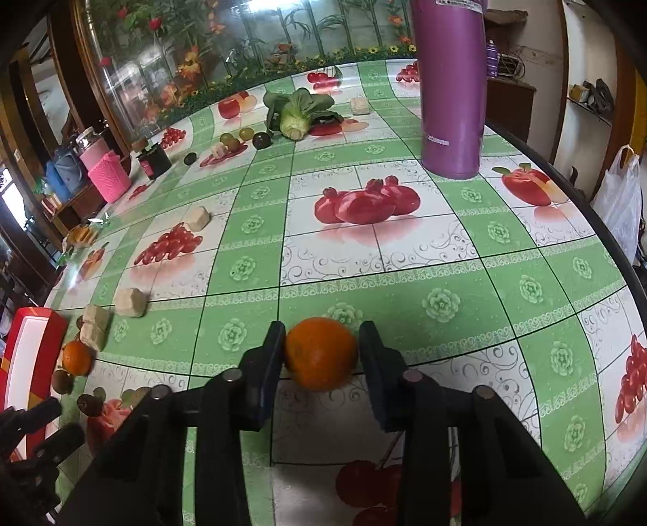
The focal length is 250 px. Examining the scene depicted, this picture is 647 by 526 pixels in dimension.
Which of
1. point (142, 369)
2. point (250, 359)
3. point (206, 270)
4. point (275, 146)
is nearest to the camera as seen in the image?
point (250, 359)

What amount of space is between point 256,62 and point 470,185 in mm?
1252

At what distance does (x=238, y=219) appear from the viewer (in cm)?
21.6

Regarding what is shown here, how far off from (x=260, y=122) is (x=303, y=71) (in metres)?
0.816

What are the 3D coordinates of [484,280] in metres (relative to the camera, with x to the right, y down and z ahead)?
(0.101, 0.008, 0.130)

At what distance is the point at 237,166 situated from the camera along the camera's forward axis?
301 mm

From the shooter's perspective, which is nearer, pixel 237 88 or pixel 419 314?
pixel 419 314

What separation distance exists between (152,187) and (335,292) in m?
0.413

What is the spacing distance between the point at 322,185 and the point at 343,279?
0.113m

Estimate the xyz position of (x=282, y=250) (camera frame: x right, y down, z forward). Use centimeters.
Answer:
(-2.8, -1.2, 18.0)

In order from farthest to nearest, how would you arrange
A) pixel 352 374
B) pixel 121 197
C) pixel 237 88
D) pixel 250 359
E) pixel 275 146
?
1. pixel 237 88
2. pixel 121 197
3. pixel 275 146
4. pixel 352 374
5. pixel 250 359

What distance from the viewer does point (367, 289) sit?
0.477 ft

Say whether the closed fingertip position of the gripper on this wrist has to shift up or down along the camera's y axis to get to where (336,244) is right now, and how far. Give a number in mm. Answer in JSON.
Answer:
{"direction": "up", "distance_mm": 52}

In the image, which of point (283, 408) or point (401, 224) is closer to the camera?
point (283, 408)

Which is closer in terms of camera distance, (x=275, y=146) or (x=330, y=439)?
(x=330, y=439)

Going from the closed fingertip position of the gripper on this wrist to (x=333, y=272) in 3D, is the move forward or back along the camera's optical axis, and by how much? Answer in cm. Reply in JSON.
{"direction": "forward", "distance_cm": 2.9}

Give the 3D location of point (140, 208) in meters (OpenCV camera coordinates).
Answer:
(-0.286, -0.093, 0.312)

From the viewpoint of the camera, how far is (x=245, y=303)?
156mm

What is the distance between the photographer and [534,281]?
119mm

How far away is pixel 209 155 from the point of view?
0.377m

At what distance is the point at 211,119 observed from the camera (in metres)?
0.448

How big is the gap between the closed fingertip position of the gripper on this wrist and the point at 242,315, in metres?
0.055

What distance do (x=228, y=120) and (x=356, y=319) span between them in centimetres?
51.4

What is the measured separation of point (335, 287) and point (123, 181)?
21.50 inches

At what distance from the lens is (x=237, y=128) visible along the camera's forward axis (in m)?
0.437

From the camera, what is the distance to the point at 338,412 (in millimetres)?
103

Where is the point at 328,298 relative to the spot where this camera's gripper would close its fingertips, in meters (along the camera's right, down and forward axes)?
(0.003, -0.018, 0.018)
